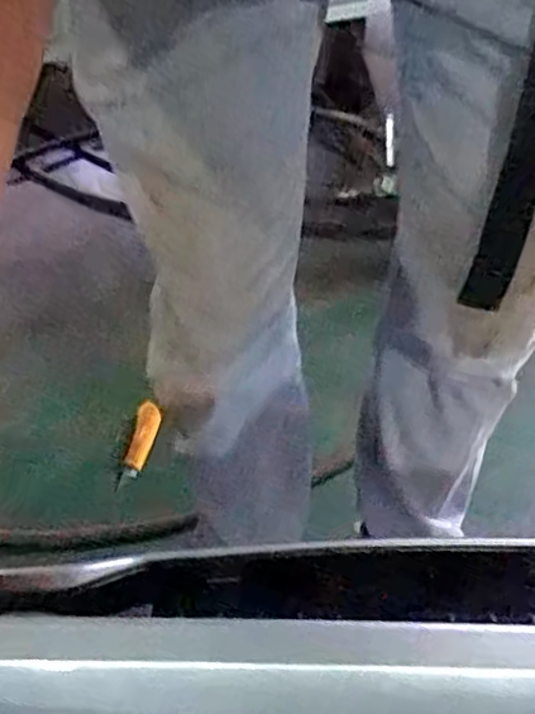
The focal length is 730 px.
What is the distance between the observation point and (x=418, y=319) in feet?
2.026

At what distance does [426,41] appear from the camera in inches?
21.07

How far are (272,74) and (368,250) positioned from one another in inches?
38.90

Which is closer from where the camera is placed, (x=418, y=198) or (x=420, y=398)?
(x=418, y=198)

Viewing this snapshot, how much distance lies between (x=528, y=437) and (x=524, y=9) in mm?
739

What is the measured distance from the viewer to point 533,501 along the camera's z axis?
3.382ft

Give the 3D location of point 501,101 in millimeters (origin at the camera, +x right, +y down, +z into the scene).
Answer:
(146, -151, 513)

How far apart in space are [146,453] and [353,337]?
0.573 metres

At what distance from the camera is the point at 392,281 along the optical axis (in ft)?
2.128

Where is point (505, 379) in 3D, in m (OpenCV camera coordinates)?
(0.197, 0.024, 0.626)

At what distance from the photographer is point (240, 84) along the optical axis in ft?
1.692

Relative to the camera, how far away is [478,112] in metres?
0.526

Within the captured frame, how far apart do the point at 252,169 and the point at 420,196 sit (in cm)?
13.0

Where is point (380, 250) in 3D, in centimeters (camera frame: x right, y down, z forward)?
(21.4, -18.6, 149.2)

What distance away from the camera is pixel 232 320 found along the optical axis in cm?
57.4

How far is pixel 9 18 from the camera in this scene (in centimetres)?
30.7

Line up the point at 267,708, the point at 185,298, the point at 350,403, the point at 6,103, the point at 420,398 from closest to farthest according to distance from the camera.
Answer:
1. the point at 267,708
2. the point at 6,103
3. the point at 185,298
4. the point at 420,398
5. the point at 350,403

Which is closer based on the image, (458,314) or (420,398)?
(458,314)

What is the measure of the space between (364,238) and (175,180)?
3.256 feet

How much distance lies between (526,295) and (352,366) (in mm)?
928

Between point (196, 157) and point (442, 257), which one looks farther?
point (442, 257)

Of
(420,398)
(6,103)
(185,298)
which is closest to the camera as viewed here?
(6,103)

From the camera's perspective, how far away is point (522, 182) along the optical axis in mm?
530
